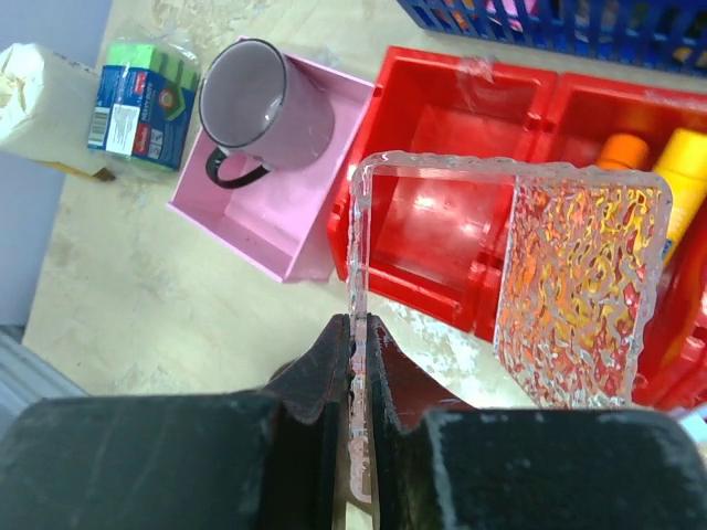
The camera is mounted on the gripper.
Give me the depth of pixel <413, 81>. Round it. 33 cm
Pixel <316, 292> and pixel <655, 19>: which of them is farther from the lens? pixel <316, 292>
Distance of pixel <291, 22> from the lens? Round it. 44 cm
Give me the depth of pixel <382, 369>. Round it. 9 cm
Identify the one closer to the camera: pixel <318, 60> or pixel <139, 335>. pixel <318, 60>
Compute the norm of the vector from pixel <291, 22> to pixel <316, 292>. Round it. 28 cm
